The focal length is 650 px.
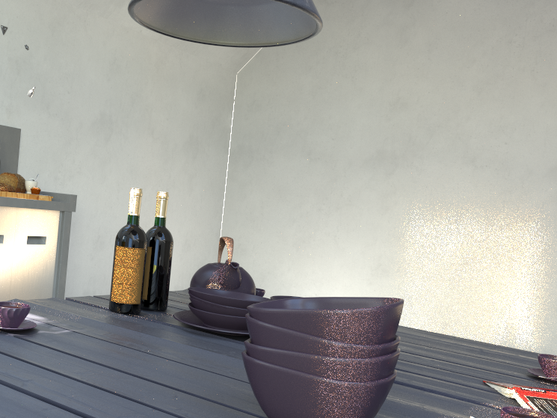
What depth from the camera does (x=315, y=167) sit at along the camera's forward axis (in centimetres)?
564

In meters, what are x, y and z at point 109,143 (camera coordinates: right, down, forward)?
(-1.22, -0.48, 4.67)

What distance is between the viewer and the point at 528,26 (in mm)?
4940

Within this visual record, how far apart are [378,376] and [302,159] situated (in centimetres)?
484

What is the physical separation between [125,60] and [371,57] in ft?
6.49

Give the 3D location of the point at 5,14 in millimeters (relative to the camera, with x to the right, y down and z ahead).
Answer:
(-1631, -1183, 3800)

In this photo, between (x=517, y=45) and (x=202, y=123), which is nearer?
(x=517, y=45)

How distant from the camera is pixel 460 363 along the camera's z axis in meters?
1.69

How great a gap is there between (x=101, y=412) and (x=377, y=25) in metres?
4.98

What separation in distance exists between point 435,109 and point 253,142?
5.16 ft

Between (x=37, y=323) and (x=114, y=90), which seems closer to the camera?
(x=37, y=323)

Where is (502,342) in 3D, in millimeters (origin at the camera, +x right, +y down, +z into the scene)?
(1532, 945, 4882)

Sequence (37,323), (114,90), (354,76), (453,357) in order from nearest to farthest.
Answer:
(37,323) → (453,357) → (114,90) → (354,76)

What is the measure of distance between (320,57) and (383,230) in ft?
5.08

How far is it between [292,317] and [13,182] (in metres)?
3.01

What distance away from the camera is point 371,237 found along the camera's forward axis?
5.37m

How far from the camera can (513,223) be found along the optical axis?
490cm

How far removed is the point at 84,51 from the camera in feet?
14.4

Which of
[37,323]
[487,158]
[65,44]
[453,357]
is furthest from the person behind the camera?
[487,158]

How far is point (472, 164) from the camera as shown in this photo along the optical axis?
505cm

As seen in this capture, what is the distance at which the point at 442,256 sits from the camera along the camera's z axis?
5110mm

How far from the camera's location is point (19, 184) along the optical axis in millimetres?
3514
